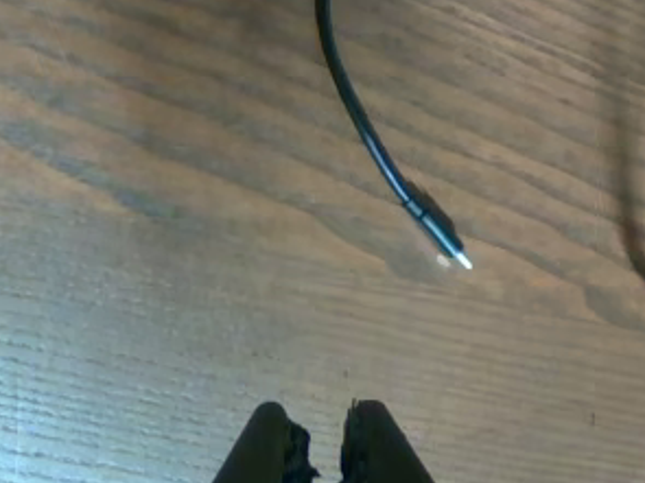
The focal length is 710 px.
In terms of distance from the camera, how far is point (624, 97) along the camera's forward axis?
270mm

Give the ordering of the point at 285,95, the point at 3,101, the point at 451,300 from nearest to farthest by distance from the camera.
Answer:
the point at 3,101 < the point at 285,95 < the point at 451,300

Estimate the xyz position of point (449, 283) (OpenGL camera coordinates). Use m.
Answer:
(0.045, -0.014, -0.253)

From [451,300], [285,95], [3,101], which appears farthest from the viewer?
[451,300]

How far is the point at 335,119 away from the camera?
23.7 centimetres

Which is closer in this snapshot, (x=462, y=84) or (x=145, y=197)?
(x=145, y=197)

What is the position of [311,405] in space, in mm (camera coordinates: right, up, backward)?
(-4, -54, -241)

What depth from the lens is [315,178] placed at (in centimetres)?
23.7

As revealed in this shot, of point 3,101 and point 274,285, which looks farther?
point 274,285

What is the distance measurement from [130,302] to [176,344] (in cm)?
2.0

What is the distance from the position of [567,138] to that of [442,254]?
0.218ft

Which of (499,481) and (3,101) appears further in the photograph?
(499,481)

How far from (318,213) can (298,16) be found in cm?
6.6

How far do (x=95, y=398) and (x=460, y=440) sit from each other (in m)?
0.126

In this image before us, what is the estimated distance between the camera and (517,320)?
26.1cm

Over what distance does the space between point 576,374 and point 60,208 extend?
193mm

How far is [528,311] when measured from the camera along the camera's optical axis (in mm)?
262

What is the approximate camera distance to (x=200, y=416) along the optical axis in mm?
230

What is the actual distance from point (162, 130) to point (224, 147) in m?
0.020

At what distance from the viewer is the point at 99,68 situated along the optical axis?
0.214 metres

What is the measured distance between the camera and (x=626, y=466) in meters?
0.279

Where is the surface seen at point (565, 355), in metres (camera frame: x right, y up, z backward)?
(0.090, -0.042, -0.268)

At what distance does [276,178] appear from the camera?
0.763 ft
